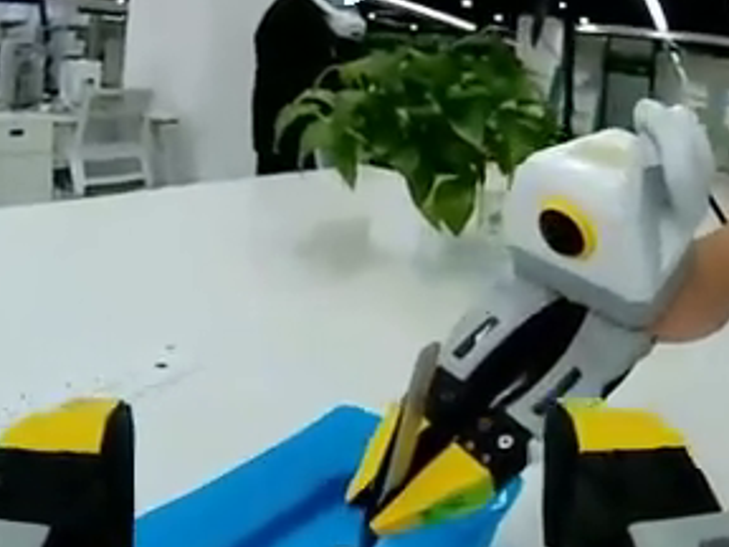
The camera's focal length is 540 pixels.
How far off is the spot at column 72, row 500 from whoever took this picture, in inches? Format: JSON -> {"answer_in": 2.9}
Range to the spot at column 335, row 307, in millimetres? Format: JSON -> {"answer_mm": 599}
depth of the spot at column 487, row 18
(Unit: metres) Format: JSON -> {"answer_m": 4.910}
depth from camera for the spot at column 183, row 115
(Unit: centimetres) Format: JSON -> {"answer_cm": 302.3}
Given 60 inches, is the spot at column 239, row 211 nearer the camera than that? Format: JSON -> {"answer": true}
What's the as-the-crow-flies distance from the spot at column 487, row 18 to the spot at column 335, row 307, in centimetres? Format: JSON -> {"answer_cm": 519.9}
